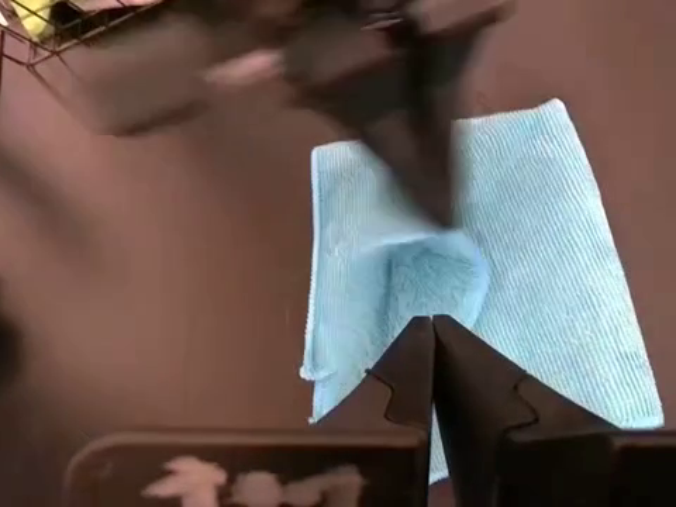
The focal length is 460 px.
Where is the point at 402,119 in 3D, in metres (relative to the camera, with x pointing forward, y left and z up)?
(0.160, -0.023, 0.047)

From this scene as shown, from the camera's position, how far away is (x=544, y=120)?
0.745ft

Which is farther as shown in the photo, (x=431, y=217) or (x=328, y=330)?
(x=328, y=330)

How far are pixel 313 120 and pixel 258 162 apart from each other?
0.142ft

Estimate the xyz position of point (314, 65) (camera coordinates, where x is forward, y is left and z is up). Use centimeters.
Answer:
(14.1, 0.7, 5.8)

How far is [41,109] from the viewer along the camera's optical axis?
1.312 feet

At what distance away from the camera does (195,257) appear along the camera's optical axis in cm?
28.9

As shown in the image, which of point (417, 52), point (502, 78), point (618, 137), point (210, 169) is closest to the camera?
point (417, 52)

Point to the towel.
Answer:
[551,241]

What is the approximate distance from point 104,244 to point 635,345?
318 millimetres

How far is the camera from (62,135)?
37.9 centimetres

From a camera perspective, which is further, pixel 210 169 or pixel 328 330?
pixel 210 169

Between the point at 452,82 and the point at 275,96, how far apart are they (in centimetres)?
17.2

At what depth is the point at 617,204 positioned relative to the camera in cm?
20.1

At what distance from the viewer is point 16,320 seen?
33.3 centimetres

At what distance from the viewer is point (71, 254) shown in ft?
1.090

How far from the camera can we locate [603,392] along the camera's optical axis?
7.06 inches

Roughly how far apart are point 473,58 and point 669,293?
6.40 inches
